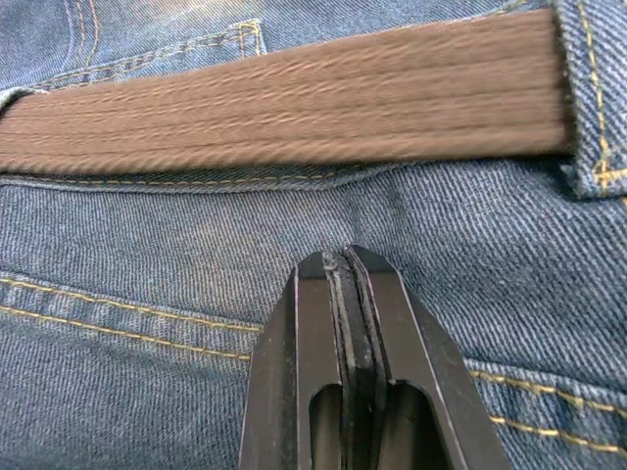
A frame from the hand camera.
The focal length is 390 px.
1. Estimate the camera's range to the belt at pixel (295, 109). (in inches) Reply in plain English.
The belt at pixel (295, 109) is at a depth of 4in.
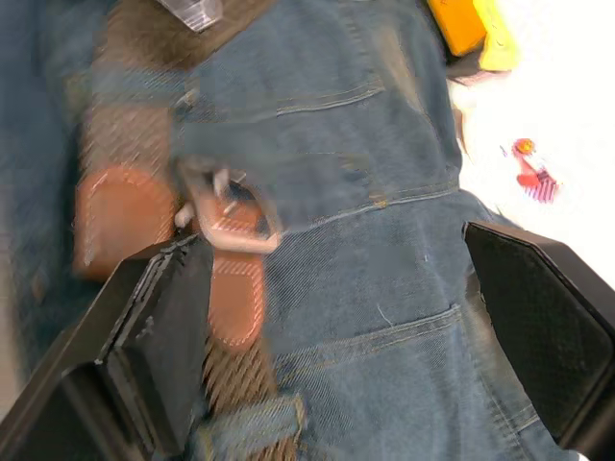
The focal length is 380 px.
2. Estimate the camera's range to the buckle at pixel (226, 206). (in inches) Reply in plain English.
The buckle at pixel (226, 206) is at a depth of 6in.
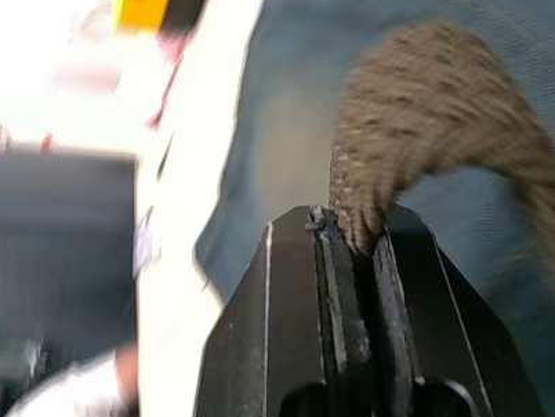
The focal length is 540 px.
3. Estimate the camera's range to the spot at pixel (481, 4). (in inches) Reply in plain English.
The spot at pixel (481, 4) is at a depth of 6in.
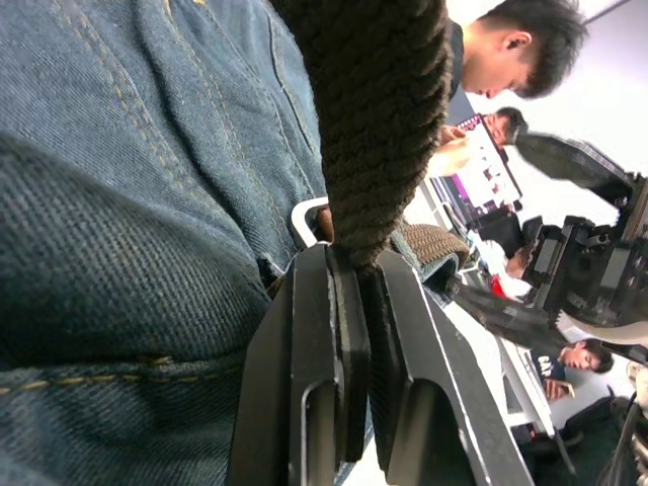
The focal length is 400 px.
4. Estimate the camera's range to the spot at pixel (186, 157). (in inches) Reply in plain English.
The spot at pixel (186, 157) is at a depth of 5in.
